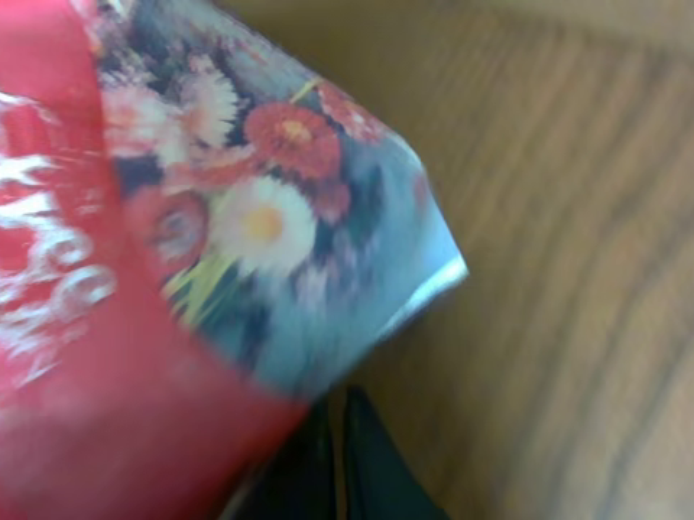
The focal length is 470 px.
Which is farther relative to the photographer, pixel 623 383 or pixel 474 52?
pixel 474 52

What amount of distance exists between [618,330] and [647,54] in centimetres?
7.3

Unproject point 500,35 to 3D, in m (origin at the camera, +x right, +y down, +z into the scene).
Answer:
(0.043, -0.063, 0.132)

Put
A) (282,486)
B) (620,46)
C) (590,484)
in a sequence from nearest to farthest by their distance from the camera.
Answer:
(282,486) → (590,484) → (620,46)

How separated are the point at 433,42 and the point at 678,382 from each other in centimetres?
10.5

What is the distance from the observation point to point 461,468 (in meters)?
0.104

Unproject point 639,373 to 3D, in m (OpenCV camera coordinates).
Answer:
(0.062, 0.024, 0.103)

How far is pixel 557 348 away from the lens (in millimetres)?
107

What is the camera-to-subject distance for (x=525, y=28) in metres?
0.132

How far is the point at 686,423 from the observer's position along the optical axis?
0.099 m

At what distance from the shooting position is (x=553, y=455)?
0.101m

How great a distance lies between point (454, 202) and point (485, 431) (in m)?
0.055

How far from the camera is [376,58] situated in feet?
0.451

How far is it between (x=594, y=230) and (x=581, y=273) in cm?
1.1

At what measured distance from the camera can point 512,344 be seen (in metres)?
0.109

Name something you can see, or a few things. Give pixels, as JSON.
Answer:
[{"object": "red flowered packet", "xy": [83, 260]}]

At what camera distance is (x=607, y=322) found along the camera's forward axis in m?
0.106

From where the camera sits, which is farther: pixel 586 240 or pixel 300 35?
pixel 300 35
